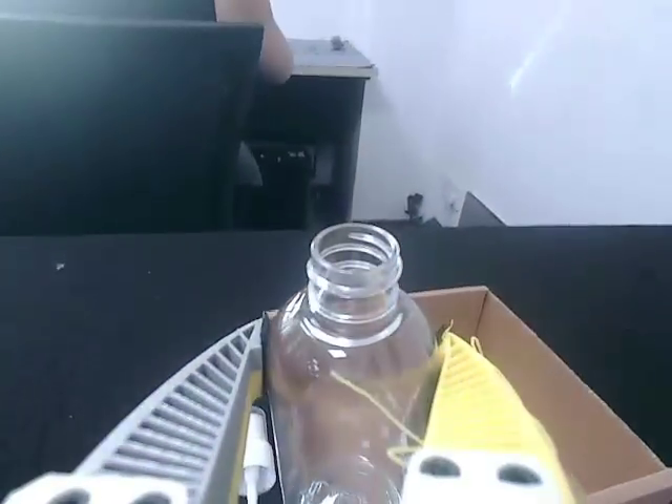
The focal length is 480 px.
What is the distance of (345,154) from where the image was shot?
1.810m

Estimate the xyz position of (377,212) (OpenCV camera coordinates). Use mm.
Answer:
(216, -131, 1929)

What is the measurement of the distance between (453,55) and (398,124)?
32.8 cm

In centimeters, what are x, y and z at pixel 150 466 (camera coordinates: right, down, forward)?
(-2.9, 3.7, 8.0)

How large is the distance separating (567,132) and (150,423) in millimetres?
1159

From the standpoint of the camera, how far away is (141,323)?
1.169 ft

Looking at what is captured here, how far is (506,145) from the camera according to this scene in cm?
127.8

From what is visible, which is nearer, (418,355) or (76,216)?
(418,355)

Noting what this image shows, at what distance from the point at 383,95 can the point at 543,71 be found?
2.466 feet

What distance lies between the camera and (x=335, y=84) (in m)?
1.672

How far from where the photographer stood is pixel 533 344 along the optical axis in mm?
283

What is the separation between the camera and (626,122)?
2.966ft

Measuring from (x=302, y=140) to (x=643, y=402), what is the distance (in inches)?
61.15

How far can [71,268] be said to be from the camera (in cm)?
41.3

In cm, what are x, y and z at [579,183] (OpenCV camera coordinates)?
(55.0, -13.3, 103.6)

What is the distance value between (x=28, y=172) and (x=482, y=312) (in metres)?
0.587

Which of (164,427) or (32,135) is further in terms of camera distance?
(32,135)

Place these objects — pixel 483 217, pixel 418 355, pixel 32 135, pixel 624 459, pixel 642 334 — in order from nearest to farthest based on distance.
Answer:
pixel 418 355, pixel 624 459, pixel 642 334, pixel 32 135, pixel 483 217

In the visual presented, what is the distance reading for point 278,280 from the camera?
0.418 meters

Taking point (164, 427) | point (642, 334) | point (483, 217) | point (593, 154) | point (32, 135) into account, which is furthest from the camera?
point (483, 217)

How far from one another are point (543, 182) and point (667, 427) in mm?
937

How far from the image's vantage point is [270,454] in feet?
0.854

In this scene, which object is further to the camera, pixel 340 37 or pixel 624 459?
pixel 340 37
